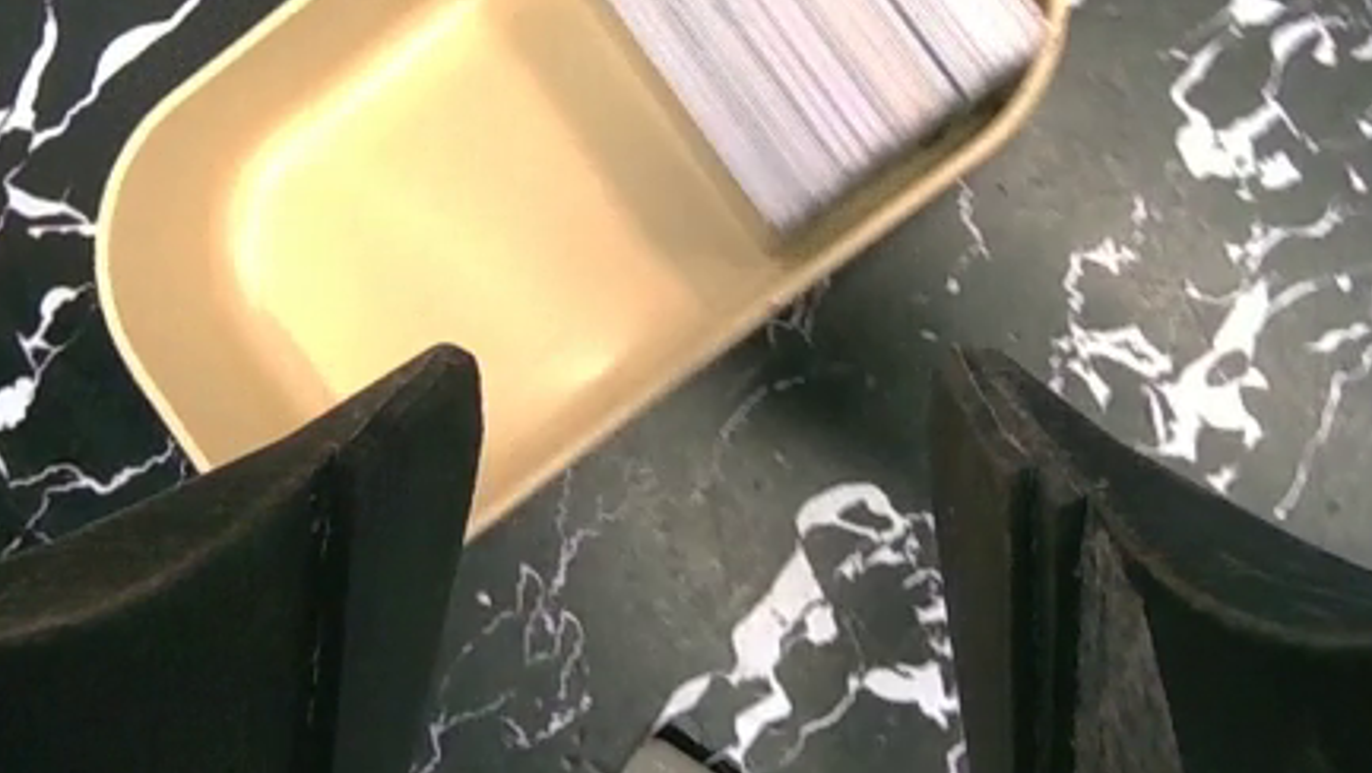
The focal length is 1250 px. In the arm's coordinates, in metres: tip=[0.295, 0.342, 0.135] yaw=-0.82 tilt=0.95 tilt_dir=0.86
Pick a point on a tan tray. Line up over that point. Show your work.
Tan tray: at (438, 153)
Where the gripper would land: (799, 340)
Gap right in the image ≈ -0.077 m
Gap up in the image ≈ 0.040 m
Image right, in the arm's axes = (cos(yaw), sin(yaw)) = (cos(-0.82), sin(-0.82)) = (0.682, -0.731)
Image up, in the arm's axes = (-sin(yaw), cos(yaw)) = (0.731, 0.682)
Move = gap right * image right + gap up * image up = -0.077 * (0.682, -0.731) + 0.040 * (0.731, 0.682) = (-0.023, 0.084) m
New position = tip + move = (0.295, 0.342) + (-0.023, 0.084) = (0.272, 0.426) m
Length of the move = sqrt((-0.023)^2 + 0.084^2) = 0.087 m
Lined up before the move (within 0.02 m)? 0.087 >= 0.02, so no
